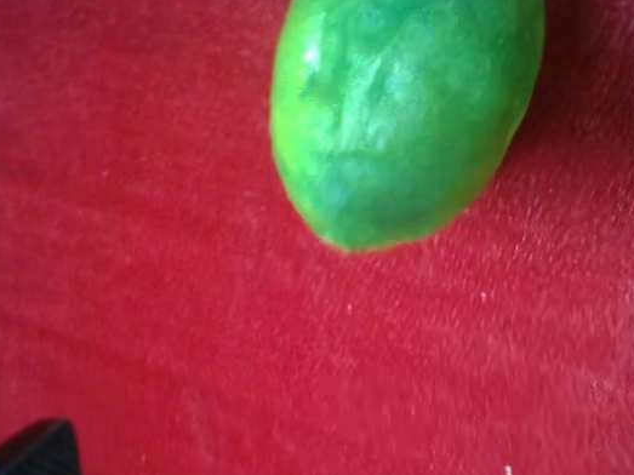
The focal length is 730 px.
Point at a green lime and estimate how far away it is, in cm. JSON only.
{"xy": [401, 91], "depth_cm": 14.4}
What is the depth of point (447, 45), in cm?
14.2
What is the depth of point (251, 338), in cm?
26.0
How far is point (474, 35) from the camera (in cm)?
14.3
